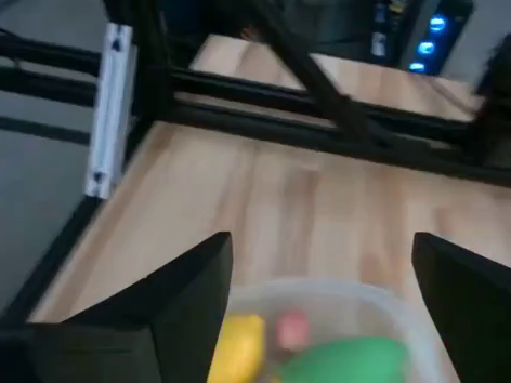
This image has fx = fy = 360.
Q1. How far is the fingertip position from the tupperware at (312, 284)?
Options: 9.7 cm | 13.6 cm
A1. 13.6 cm

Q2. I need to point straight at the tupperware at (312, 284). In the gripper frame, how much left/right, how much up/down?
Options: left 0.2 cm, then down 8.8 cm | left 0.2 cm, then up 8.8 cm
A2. left 0.2 cm, then down 8.8 cm

